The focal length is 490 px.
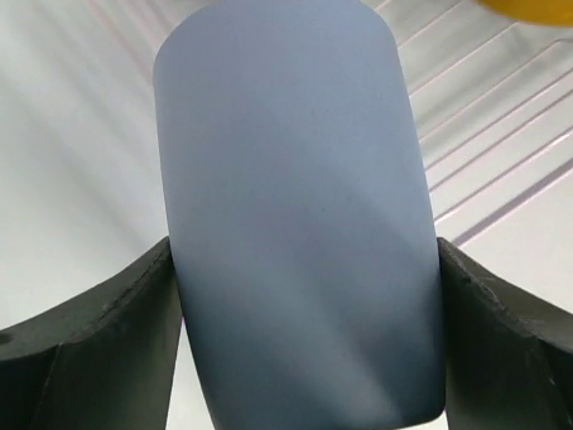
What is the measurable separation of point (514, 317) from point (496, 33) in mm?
312

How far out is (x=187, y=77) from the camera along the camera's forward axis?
0.125 metres

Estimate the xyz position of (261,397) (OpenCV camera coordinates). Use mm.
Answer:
(-5, 38, 105)

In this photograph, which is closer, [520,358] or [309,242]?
[520,358]

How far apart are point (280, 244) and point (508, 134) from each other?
11.98 inches

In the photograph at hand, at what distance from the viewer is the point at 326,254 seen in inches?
4.18

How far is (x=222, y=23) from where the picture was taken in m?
0.123

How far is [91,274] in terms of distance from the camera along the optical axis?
0.382 m

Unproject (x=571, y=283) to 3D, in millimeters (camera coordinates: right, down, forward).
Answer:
(228, 55, 383)

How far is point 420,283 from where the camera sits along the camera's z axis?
11.3 cm

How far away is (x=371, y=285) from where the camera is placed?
0.107m

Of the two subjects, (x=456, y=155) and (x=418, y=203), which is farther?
(x=456, y=155)

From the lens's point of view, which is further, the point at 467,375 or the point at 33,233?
the point at 33,233

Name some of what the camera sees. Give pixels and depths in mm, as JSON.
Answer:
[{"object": "light blue cup", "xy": [293, 212], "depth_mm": 108}]

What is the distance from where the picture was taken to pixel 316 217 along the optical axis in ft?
0.353

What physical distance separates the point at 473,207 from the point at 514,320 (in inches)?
12.00

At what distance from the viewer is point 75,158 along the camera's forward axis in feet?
1.183

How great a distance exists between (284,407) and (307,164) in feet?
0.169
